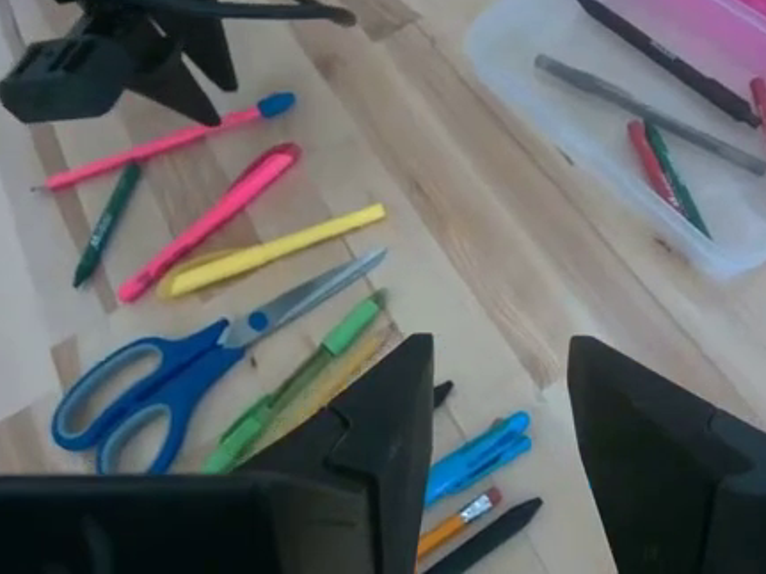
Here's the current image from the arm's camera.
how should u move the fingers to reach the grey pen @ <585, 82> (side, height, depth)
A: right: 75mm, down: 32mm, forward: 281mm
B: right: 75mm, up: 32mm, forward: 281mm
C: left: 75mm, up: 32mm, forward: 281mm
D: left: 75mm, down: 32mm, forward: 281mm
B
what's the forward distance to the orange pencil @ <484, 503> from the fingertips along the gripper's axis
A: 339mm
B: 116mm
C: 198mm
B
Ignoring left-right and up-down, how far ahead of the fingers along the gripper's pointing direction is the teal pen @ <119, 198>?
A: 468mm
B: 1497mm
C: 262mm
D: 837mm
C
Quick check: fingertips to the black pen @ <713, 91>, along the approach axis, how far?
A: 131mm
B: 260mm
B
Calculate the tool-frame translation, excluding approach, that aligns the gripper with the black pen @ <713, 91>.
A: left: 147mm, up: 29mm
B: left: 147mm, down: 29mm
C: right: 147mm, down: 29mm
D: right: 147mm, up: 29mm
D
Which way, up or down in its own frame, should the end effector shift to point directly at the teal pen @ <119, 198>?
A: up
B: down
B
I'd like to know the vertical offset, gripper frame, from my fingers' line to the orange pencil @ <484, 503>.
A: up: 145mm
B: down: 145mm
B
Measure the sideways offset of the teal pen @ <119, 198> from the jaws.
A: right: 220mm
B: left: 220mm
B
